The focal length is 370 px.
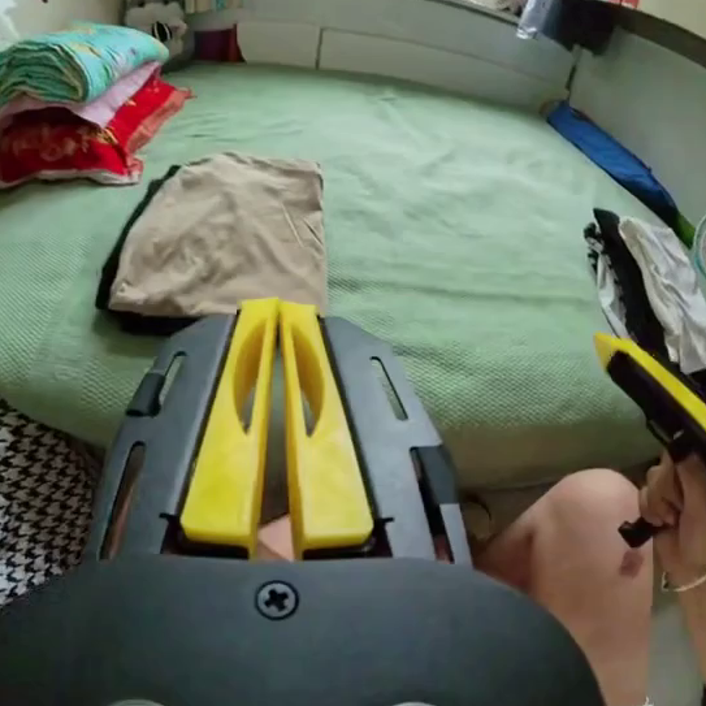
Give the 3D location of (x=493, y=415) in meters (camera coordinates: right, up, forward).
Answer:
(0.158, -0.070, 0.397)

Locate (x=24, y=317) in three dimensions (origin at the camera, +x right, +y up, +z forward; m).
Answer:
(-0.379, 0.035, 0.310)

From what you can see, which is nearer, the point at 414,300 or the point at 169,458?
the point at 169,458

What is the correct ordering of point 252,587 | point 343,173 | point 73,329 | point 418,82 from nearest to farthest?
point 252,587 < point 73,329 < point 343,173 < point 418,82

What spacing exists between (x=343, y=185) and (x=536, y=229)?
1.199 ft

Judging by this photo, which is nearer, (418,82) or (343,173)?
(343,173)

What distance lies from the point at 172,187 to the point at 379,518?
1.585 feet

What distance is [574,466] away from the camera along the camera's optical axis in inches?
17.78

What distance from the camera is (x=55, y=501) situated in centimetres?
35.5

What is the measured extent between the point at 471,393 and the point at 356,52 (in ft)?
4.437

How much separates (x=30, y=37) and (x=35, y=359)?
2.083ft

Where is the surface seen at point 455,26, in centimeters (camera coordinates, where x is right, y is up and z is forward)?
(45.9, 121.4, 103.7)

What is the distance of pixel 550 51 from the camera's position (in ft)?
3.627

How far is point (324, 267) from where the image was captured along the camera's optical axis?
1.407 feet

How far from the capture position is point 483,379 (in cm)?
41.1

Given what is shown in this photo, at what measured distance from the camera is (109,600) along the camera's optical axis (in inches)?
1.63

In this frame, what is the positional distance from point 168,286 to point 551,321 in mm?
496

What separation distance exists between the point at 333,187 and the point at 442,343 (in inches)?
12.90

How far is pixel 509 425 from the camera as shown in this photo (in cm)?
40.0

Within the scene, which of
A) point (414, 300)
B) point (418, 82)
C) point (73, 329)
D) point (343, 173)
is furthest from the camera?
point (418, 82)

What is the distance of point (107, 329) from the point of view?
341mm

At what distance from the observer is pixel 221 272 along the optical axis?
0.374 metres

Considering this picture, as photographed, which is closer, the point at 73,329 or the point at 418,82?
the point at 73,329
